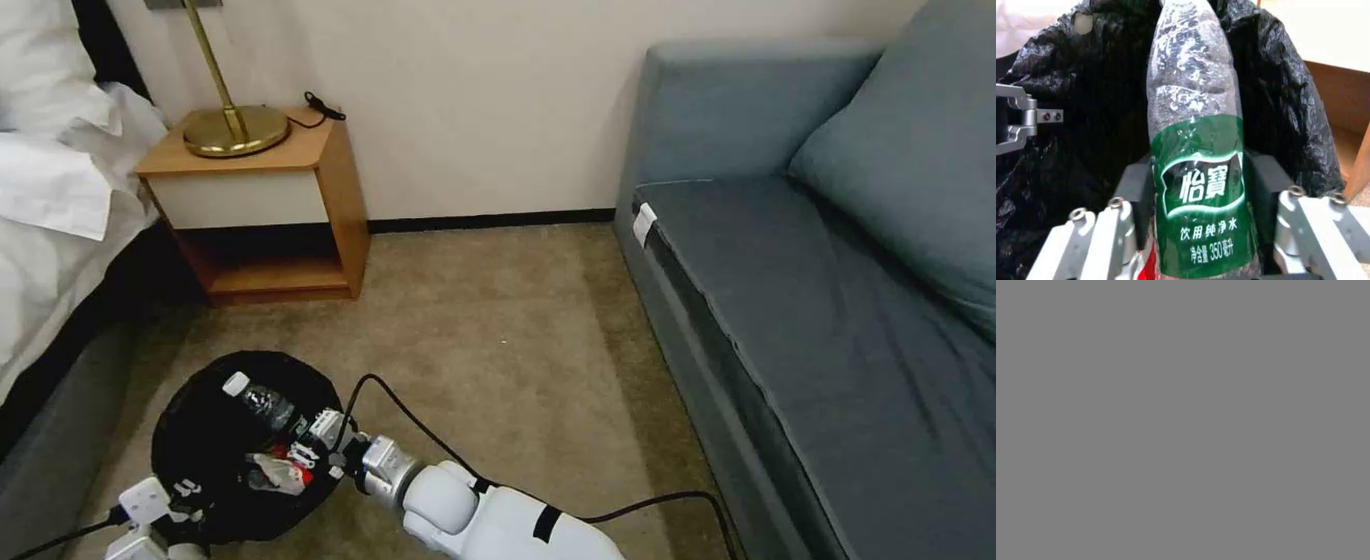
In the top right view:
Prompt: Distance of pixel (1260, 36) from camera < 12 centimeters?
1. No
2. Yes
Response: 1

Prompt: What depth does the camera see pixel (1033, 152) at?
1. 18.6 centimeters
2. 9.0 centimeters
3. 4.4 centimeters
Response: 1

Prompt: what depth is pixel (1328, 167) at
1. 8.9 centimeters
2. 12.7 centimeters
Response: 2

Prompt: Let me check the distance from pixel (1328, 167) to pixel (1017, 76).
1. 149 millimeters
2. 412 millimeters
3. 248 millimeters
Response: 3

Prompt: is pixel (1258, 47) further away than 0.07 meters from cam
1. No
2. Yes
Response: 2

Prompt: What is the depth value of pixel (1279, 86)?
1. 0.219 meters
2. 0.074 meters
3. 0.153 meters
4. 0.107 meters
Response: 3

